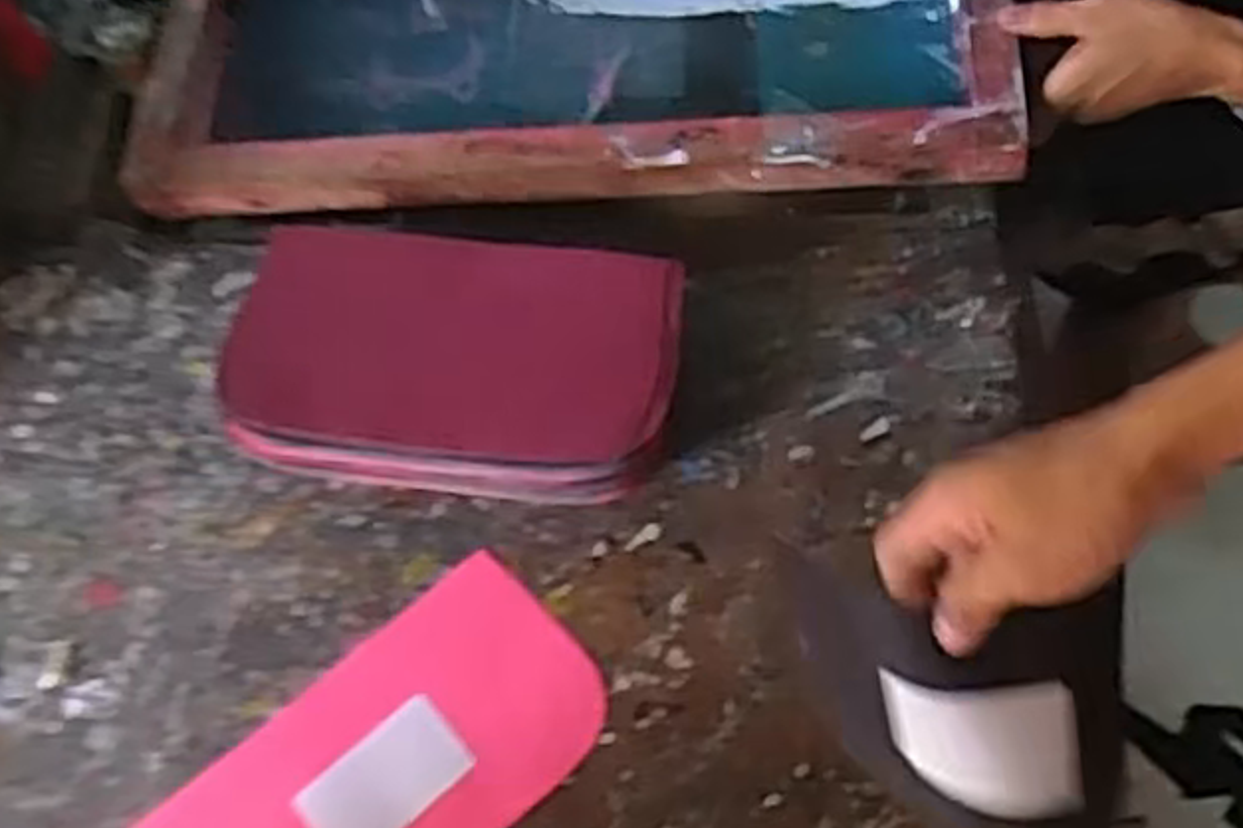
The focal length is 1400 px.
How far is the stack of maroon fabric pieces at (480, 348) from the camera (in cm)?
79.0
